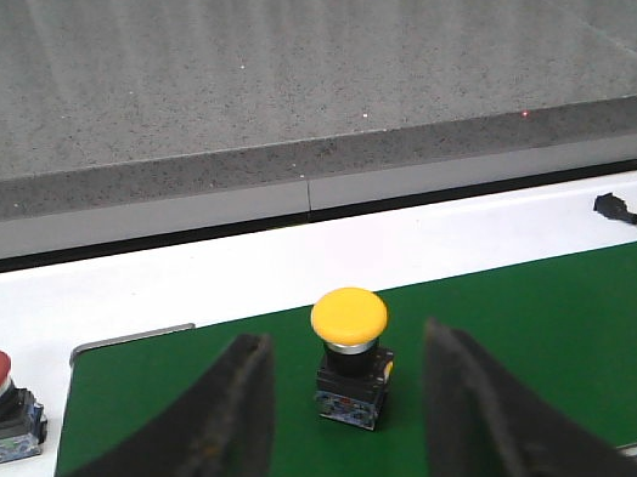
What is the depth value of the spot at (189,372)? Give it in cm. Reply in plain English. Looking through the camera, the spot at (189,372) is about 37.3 cm away.
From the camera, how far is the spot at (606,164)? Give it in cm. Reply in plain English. In this image, the depth of the spot at (606,164) is roughly 63.7 cm.
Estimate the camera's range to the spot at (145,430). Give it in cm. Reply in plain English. The distance from the camera to the spot at (145,430) is 8.3 cm.
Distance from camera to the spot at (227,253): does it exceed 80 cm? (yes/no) No
